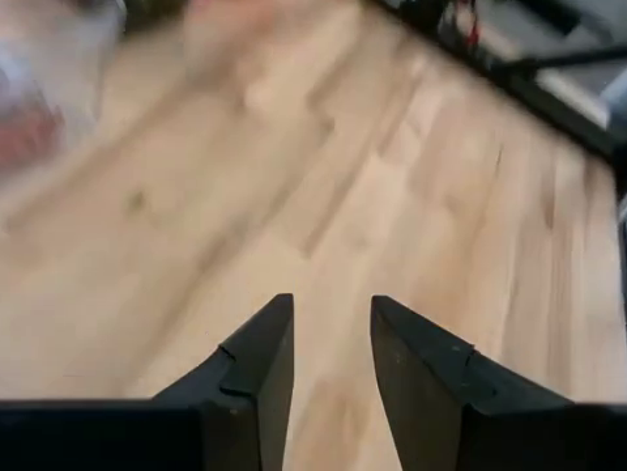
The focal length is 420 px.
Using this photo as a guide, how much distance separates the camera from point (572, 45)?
32.43 inches

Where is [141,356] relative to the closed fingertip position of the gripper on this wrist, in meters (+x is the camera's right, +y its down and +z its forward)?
(-0.106, 0.050, 0.132)

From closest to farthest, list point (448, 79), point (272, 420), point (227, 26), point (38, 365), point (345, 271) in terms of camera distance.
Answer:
point (272, 420) < point (38, 365) < point (345, 271) < point (227, 26) < point (448, 79)

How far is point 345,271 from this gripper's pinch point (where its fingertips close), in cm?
22.6

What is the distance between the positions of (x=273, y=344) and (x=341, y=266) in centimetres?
26.3

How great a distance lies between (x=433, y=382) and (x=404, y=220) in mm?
332

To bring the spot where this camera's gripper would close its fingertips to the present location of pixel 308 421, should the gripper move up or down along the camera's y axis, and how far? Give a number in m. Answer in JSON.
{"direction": "down", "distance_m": 0.096}

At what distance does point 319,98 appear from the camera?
1.440ft

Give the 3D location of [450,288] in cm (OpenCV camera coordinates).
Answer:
(11.8, 4.6, 37.1)

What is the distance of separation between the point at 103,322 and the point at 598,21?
950mm

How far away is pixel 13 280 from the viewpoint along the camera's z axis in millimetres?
234

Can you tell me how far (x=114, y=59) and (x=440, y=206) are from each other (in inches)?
12.93

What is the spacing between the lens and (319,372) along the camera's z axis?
28.2 centimetres

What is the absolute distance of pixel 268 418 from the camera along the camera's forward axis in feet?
0.209

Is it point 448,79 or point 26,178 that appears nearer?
point 26,178

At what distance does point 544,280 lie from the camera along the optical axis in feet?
1.410

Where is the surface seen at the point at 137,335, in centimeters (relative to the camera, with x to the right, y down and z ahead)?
(-10.5, 6.0, 24.7)

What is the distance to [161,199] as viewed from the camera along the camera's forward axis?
0.302m

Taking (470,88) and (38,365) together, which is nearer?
(38,365)

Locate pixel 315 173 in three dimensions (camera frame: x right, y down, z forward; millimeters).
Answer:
(1, -55, 379)

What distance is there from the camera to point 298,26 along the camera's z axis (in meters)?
0.495

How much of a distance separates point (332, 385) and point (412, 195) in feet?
0.693

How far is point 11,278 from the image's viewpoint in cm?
23.4

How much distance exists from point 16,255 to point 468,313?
33.6 centimetres

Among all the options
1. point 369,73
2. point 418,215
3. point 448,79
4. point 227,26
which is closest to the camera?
point 418,215

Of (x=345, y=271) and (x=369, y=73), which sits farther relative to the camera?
(x=369, y=73)

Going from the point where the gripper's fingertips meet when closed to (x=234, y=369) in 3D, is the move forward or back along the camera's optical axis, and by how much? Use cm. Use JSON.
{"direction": "back", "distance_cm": 4.4}
